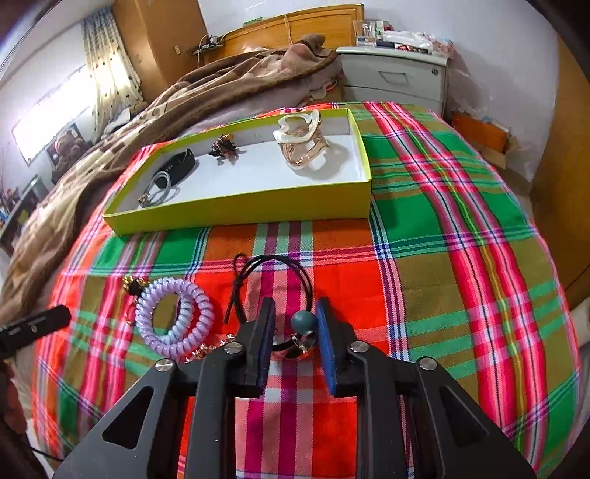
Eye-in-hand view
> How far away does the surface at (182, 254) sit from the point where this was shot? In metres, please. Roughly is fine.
0.17 metres
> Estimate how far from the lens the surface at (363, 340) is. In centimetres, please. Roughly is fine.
11 centimetres
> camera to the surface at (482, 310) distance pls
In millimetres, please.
100 millimetres
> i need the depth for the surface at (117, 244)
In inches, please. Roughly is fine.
8 inches
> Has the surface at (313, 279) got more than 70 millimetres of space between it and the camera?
yes
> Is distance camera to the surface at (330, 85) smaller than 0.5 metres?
no
